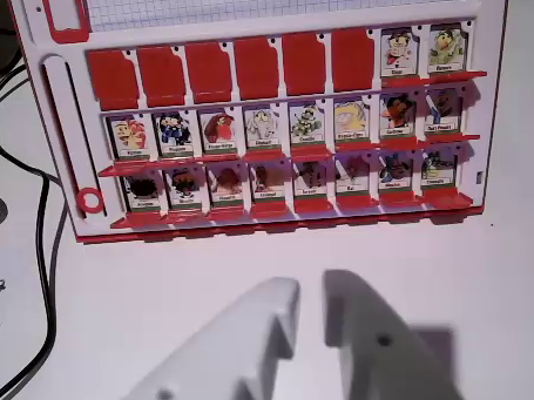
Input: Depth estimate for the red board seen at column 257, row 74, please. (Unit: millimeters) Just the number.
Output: 268
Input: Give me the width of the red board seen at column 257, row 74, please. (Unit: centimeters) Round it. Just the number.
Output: 3
